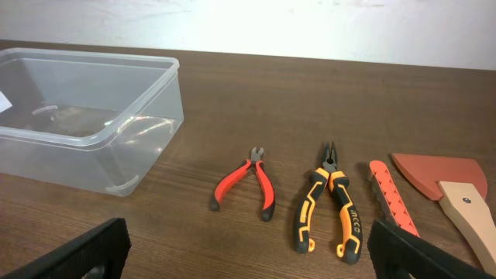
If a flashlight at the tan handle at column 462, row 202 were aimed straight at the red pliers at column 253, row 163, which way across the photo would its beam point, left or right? left
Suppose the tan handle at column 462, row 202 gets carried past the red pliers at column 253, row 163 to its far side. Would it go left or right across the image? left
